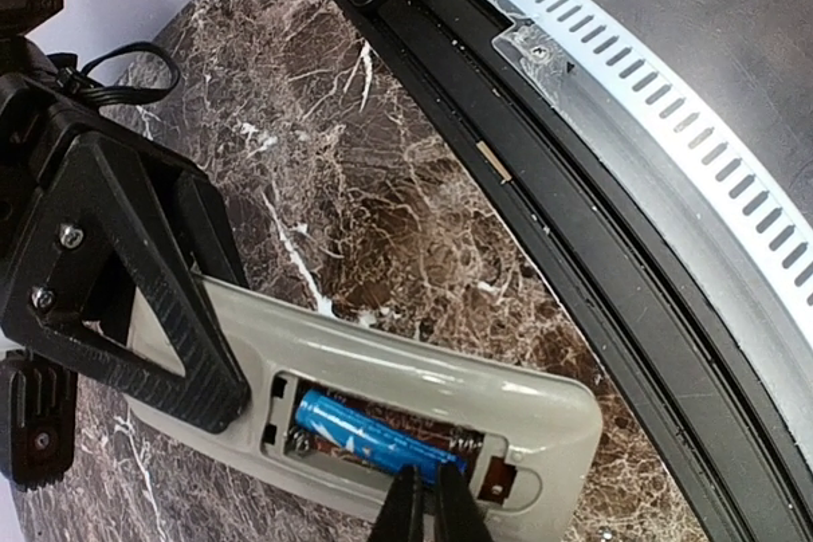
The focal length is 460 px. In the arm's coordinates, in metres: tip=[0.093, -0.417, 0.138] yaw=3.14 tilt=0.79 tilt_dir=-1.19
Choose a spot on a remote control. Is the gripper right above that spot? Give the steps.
Remote control: pixel (538, 411)
Spot straight below the gripper: (520, 423)
Gap right in the image ≈ 0.024 m
Gap up in the image ≈ 0.015 m
Image right, in the arm's axes = (cos(yaw), sin(yaw)) = (cos(3.14), sin(3.14)) = (-1.000, 0.002)
Image up, in the arm's axes = (-sin(yaw), cos(yaw)) = (-0.002, -1.000)
Move = gap right × image right + gap up × image up = 0.024 × (-1.000, 0.002) + 0.015 × (-0.002, -1.000) = (-0.024, -0.015) m
New position = tip + move = (0.093, -0.417) + (-0.024, -0.015) = (0.069, -0.432) m
Length of the move = √((-0.024)² + (-0.015)²) = 0.028 m
Lined up (within 0.02 m)? 0.028 ≥ 0.02, so no
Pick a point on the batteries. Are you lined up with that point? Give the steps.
Batteries: pixel (376, 429)
Spot straight below the gripper: (520, 423)
Gap right in the image ≈ -0.011 m
Gap up in the image ≈ 0.012 m
Image right, in the arm's axes = (cos(yaw), sin(yaw)) = (cos(3.14), sin(3.14)) = (-1.000, 0.002)
Image up, in the arm's axes = (-sin(yaw), cos(yaw)) = (-0.002, -1.000)
Move = gap right × image right + gap up × image up = -0.011 × (-1.000, 0.002) + 0.012 × (-0.002, -1.000) = (0.011, -0.012) m
New position = tip + move = (0.093, -0.417) + (0.011, -0.012) = (0.104, -0.429) m
Length of the move = √(0.011² + (-0.012)²) = 0.016 m
Lined up (within 0.02 m)? 0.016 < 0.02, so yes
